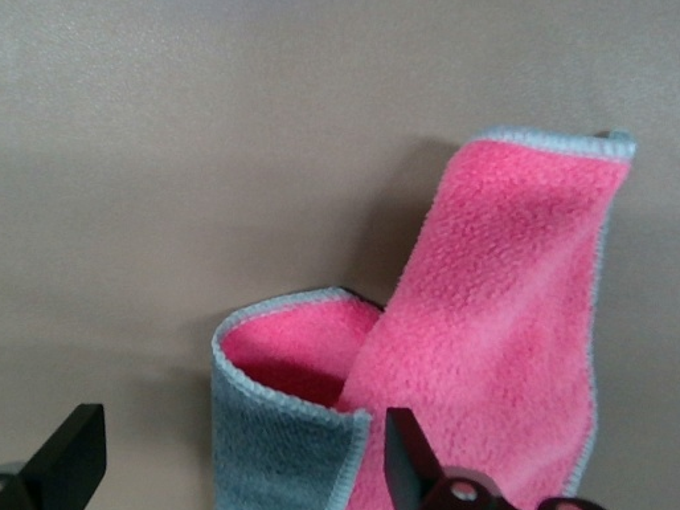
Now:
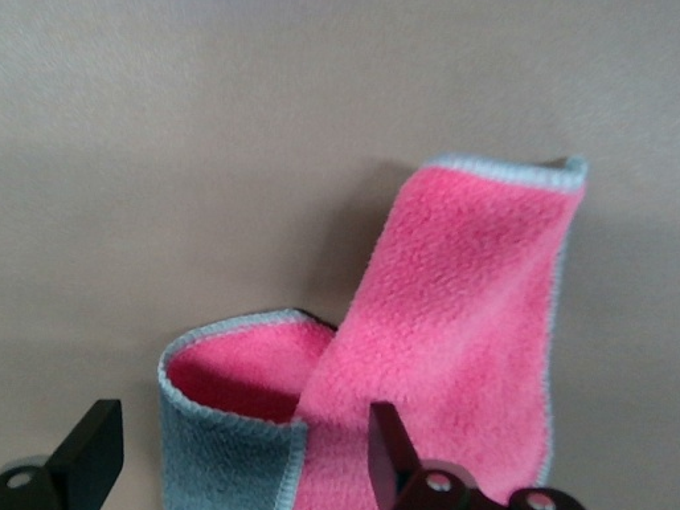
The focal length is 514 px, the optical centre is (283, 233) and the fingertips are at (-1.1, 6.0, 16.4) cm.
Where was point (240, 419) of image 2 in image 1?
[301, 403]
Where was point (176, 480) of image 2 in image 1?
[234, 460]
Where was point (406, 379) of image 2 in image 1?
[460, 351]
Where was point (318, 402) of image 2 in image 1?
[369, 377]
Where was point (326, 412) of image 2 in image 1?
[377, 387]
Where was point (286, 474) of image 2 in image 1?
[346, 463]
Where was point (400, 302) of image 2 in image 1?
[453, 274]
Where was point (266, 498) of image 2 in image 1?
[325, 483]
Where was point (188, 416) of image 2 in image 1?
[250, 397]
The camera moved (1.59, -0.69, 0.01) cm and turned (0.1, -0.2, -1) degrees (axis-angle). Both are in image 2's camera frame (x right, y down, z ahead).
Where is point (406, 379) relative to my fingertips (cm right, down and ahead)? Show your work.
In image 1: (460, 351)
Lens distortion: small
With the camera's turn undone = (460, 351) rotated by (-0.1, 0.2, 1) degrees = (460, 355)
Disparity in x = 460 − 406 = 54 px
Pixels from centre = 460 − 283 = 177 px
Depth = (focal length × move right − pixels from centre × move ahead) / disparity = (514 × 1.59 − 177 × 0.01) / 54 = (817.26 − 1.77) / 54 = 815.49 / 54 = 15.1 cm
Right of the camera = (x − centre x) × depth / focal length = (406 − 283) × 15.1 / 514 = 3.6 cm
Down from the camera = (y − centre y) × depth / focal length = (379 − 233) × 15.1 / 514 = 4.3 cm
From the fingertips = (right, down, depth) − fingertips = (3.6, 4.3, 15.1) − (-1.1, 6.0, 16.4) = (4.7, -1.7, -1.3) cm
Would the fingertips close on that exact spot? maybe
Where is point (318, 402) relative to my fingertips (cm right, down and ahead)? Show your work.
In image 1: (369, 377)
Lens distortion: small
With the camera's turn undone = (369, 377) rotated by (-0.1, 0.2, 1) degrees = (368, 380)
Disparity in x = 368 − 318 = 50 px
Pixels from centre = 368 − 283 = 85 px
Depth = (focal length × move right − pixels from centre × move ahead) / disparity = (514 × 1.59 − 85 × 0.01) / 50 = (817.26 − 0.85) / 50 = 816.41 / 50 = 16.3 cm
Right of the camera = (x − centre x) × depth / focal length = (318 − 283) × 16.3 / 514 = 1.1 cm
Down from the camera = (y − centre y) × depth / focal length = (402 − 233) × 16.3 / 514 = 5.4 cm
From the fingertips = (right, down, depth) − fingertips = (1.1, 5.4, 16.3) − (-1.1, 6.0, 16.4) = (2.2, -0.6, -0.1) cm
Would the fingertips close on that exact spot? maybe
